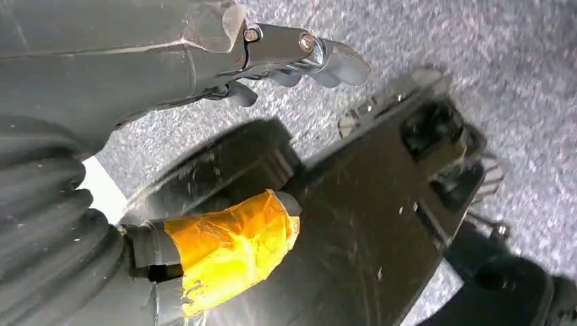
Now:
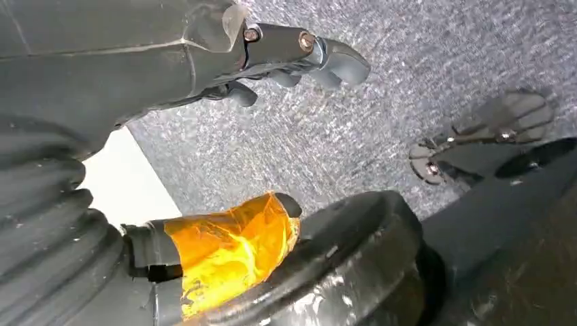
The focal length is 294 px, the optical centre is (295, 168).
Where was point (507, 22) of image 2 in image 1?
[413, 6]
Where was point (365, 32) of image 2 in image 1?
[297, 9]
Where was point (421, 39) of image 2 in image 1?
[346, 18]
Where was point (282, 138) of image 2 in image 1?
[223, 112]
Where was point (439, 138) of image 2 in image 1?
[362, 109]
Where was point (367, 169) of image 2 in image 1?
[303, 140]
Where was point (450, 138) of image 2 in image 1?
[369, 108]
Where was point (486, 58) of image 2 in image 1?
[398, 37]
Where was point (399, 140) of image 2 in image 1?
[329, 112]
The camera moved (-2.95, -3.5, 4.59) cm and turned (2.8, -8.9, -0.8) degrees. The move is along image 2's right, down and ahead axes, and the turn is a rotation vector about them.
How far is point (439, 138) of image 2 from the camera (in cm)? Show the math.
Same point in image 1: (362, 109)
Lens distortion: small
Without the rotation = (362, 109) rotated by (-2.8, 8.9, 0.8) degrees = (412, 123)
Disparity in x = 412 - 439 = -27 px
Pixels from centre = 412 - 295 = 117 px
Depth = (focal length * move right - pixels from centre * move ahead) / disparity = (294 * (-2.95) - 117 * 4.59) / (-27) = (-867.3 - 537.03) / (-27) = -1404.33 / (-27) = 52.0 cm
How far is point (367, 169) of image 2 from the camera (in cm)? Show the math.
Same point in image 1: (303, 140)
Lens distortion: small
Without the rotation = (303, 140) rotated by (-2.8, 8.9, 0.8) degrees = (349, 155)
Disparity in x = 349 - 367 = -18 px
Pixels from centre = 349 - 295 = 54 px
Depth = (focal length * move right - pixels from centre * move ahead) / disparity = (294 * (-2.95) - 54 * 4.59) / (-18) = (-867.3 - 247.86) / (-18) = -1115.16 / (-18) = 62.0 cm
